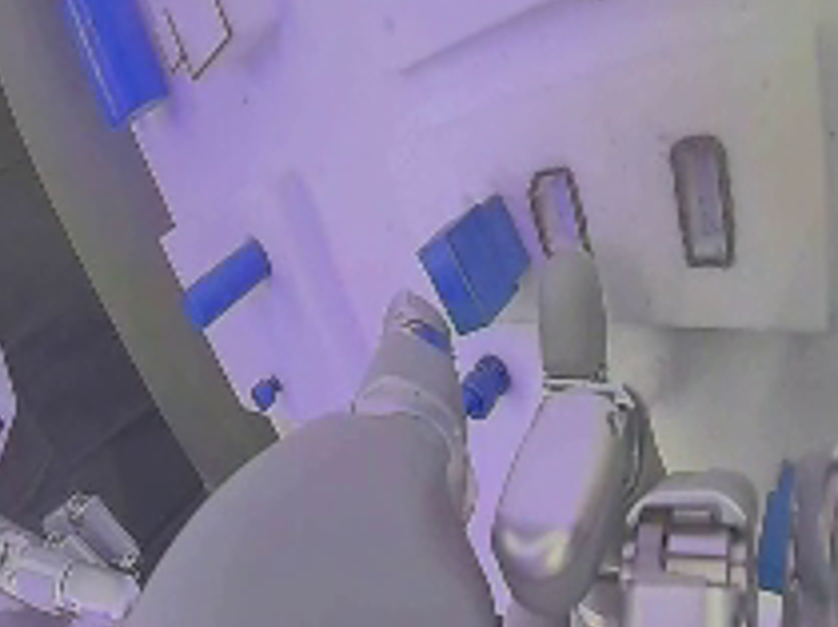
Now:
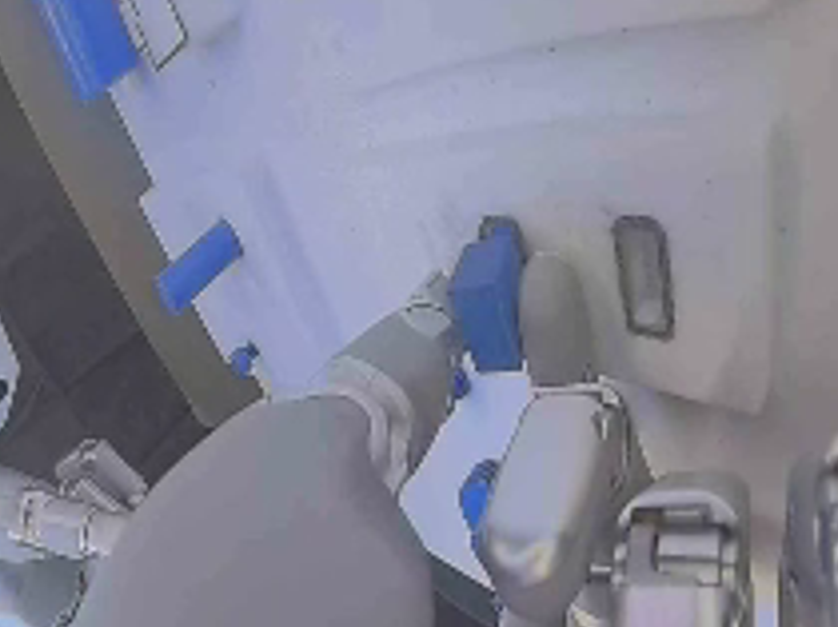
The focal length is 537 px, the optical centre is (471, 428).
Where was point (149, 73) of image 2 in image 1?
[182, 93]
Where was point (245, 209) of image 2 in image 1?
[275, 222]
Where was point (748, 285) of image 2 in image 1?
[805, 189]
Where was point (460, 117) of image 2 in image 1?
[510, 80]
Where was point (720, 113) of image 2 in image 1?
[765, 29]
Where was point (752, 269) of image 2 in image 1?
[808, 171]
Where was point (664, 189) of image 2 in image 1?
[719, 105]
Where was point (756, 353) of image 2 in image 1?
[817, 263]
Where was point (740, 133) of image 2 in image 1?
[786, 39]
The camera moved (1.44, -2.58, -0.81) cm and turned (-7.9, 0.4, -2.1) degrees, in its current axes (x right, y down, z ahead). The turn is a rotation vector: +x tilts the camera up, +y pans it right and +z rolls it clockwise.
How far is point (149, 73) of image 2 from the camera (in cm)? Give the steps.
Match in image 1: (182, 93)
Lens distortion: too large to triangulate
Estimated depth ≈ 20.8 cm
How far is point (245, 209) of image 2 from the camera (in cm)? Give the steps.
Match in image 1: (275, 222)
Lens distortion: too large to triangulate
Estimated depth ≈ 20.0 cm
